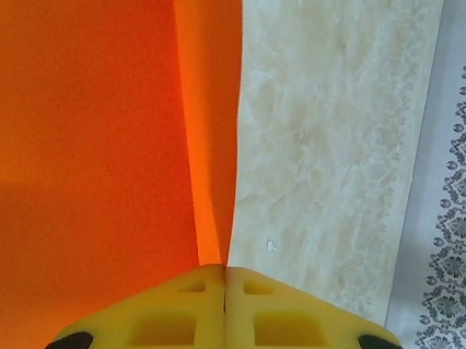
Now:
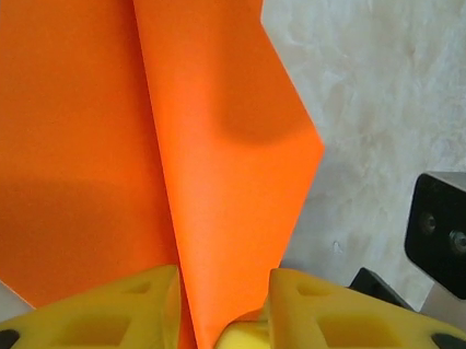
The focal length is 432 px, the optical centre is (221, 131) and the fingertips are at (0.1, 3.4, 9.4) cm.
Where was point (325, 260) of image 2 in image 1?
[259, 260]
